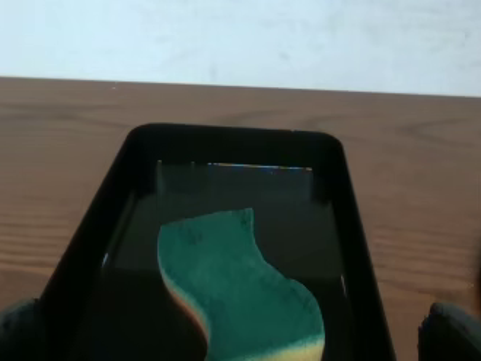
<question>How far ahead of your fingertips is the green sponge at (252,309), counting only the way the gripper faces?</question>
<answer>Roughly 0.131 metres ahead of the tips.</answer>
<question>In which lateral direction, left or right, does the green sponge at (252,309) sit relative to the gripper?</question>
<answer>For the green sponge at (252,309), it's right.</answer>
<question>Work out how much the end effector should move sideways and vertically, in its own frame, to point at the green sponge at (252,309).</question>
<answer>It's 0.010 metres right and 0.122 metres down in the gripper's frame.</answer>
